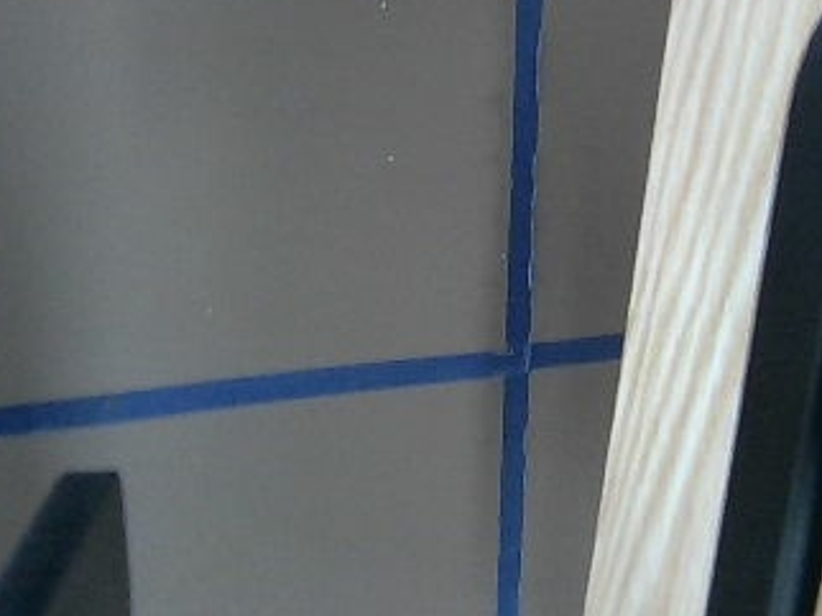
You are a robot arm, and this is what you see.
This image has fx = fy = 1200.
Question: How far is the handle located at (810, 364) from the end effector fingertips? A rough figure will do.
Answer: roughly 5 cm

